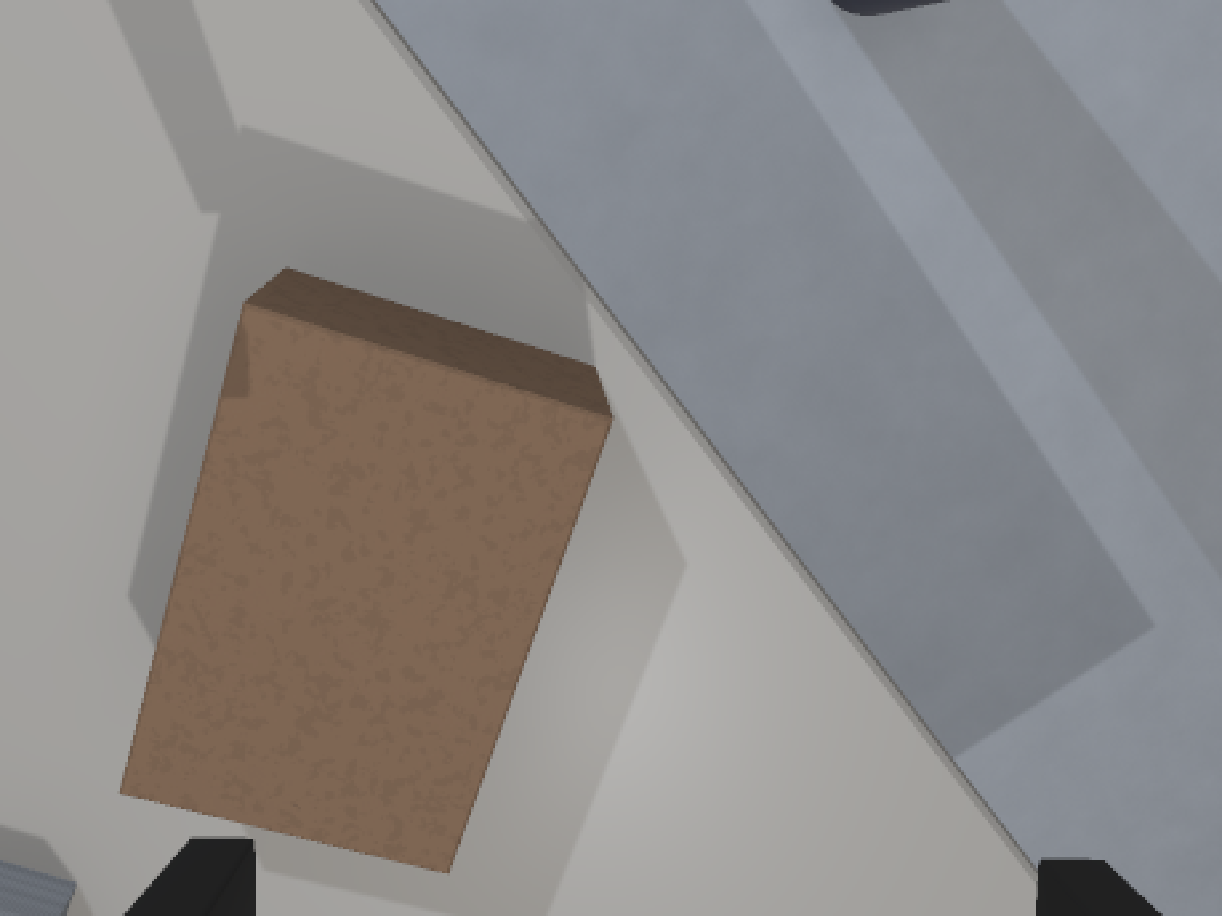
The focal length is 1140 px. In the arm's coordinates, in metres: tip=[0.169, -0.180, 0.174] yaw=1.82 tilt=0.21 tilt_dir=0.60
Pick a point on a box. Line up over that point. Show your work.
Box: pixel (363, 571)
Where the gripper would land: (578, 535)
Offset right in the picture ≈ -0.049 m
Offset up in the picture ≈ 0.011 m (as if seen from straight overhead; perspective puts the point's pixel below the landing spot)
Picture right, in the arm's axes = (cos(yaw), sin(yaw)) = (cos(1.82), sin(1.82)) = (-0.247, 0.969)
Picture up, in the arm's axes = (-sin(yaw), cos(yaw)) = (-0.969, -0.247)
Move = offset right × picture right + offset up × picture up = -0.049 × (-0.247, 0.969) + 0.011 × (-0.969, -0.247) = (0.001, -0.050) m
Goal = tip + move = (0.169, -0.180) + (0.001, -0.050) = (0.170, -0.230) m
Length of the move = √(0.001² + (-0.050)²) = 0.050 m
Already lined up (within 0.02 m)? 0.050 ≥ 0.02, so no
